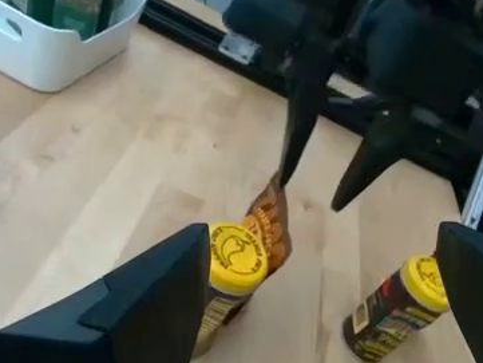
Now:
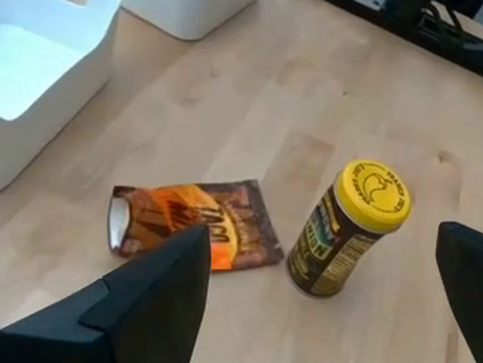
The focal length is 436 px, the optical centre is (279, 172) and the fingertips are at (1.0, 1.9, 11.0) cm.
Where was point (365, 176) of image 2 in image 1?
[224, 239]
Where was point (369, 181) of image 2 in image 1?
[228, 244]
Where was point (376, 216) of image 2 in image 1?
[234, 279]
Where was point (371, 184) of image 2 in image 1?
[229, 246]
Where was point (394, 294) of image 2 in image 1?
[262, 345]
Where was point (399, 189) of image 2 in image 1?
[257, 249]
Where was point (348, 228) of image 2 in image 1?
[209, 291]
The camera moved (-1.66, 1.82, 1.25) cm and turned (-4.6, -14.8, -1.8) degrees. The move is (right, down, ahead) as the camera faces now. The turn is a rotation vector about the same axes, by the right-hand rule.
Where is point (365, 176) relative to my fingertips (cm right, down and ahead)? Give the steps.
In image 1: (224, 239)
Lens distortion: small
Without the rotation = (224, 239) rotated by (4.6, 14.8, 1.8) degrees = (336, 203)
Parallax in x = 336 - 365 = -29 px
Pixels from centre = 336 - 279 = 57 px
Depth = (focal length * move right - pixels from centre * move ahead) / parallax = (436 * (-1.66) - 57 * 1.25) / (-29) = (-723.76 - 71.25) / (-29) = -795.01 / (-29) = 27.4 cm
Right of the camera = (x - centre x) * depth / focal length = (365 - 279) * 27.4 / 436 = 5.4 cm
Down from the camera = (y - centre y) * depth / focal length = (176 - 172) * 27.4 / 436 = 0.3 cm
Offset = (right, down, depth) - fingertips = (5.4, 0.3, 27.4) - (1.0, 1.9, 11.0) = (4.4, -1.6, 16.4) cm
Between the fingers? no
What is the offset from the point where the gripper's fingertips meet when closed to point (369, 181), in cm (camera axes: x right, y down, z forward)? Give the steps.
In image 1: (228, 244)
Lens distortion: small
Without the rotation = (228, 244) rotated by (4.6, 14.8, 1.8) degrees = (340, 209)
Parallax in x = 340 - 369 = -29 px
Pixels from centre = 340 - 279 = 61 px
Depth = (focal length * move right - pixels from centre * move ahead) / parallax = (436 * (-1.66) - 61 * 1.25) / (-29) = (-723.76 - 76.25) / (-29) = -800.01 / (-29) = 27.6 cm
Right of the camera = (x - centre x) * depth / focal length = (369 - 279) * 27.6 / 436 = 5.7 cm
Down from the camera = (y - centre y) * depth / focal length = (181 - 172) * 27.6 / 436 = 0.6 cm
Offset = (right, down, depth) - fingertips = (5.7, 0.6, 27.6) - (1.0, 1.9, 11.0) = (4.7, -1.3, 16.6) cm
Between the fingers? no
